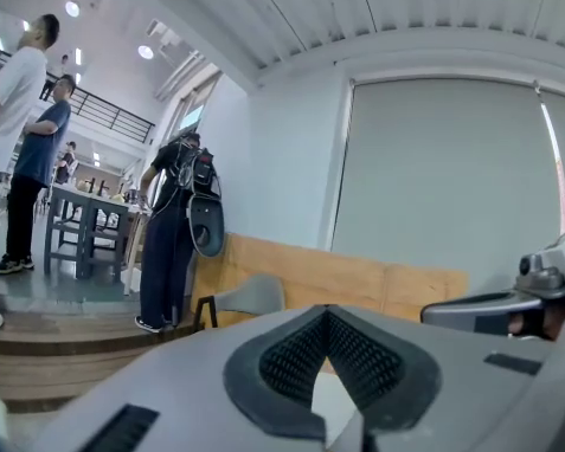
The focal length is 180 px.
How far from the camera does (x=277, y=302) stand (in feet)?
3.38

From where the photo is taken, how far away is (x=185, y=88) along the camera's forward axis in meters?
4.40

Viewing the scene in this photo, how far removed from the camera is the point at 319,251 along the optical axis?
1.04 meters

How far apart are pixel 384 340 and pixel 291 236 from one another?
114.2 cm

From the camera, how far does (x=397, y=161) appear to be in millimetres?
1023

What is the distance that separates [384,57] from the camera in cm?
95.1

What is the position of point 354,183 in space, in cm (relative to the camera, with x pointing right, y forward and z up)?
(51.6, 119.1, 30.6)

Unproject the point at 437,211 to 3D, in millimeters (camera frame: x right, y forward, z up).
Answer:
(948, 839, 81)

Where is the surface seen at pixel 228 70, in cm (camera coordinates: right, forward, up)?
(-67.3, 155.3, 164.5)

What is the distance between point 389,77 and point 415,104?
0.39 metres

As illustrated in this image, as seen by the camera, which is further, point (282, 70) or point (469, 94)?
point (282, 70)

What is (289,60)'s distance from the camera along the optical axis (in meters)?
1.46

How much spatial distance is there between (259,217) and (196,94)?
215.83 inches

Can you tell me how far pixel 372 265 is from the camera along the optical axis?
2.779ft

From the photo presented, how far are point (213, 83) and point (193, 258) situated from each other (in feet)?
15.51

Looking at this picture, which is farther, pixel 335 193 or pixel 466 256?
pixel 335 193

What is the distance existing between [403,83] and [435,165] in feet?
2.80

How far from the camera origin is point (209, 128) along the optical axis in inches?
90.77

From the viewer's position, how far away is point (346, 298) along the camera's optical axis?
2.938 ft

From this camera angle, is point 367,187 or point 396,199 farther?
point 367,187

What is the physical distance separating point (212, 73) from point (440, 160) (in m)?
5.47
